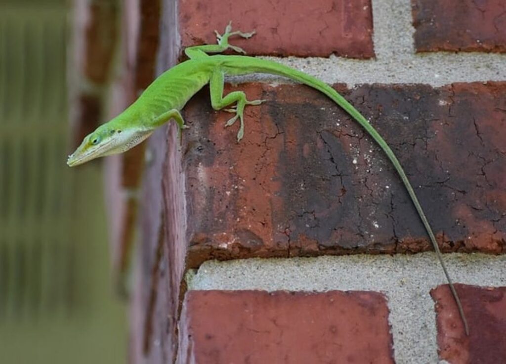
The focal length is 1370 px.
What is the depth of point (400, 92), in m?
0.412
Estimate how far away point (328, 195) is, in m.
0.396
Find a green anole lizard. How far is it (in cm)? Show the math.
Position in the image: (212, 74)
Opposite edges: (143, 92), (403, 171)
Size in the image = √((403 − 143)² + (171 − 92)²) = 272 px
Actual size ≈ 9.1 cm
Depth = focal length × actual size ÷ size in the image = 1370 × 9.1 ÷ 272 = 45.8 cm
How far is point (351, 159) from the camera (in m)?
0.403
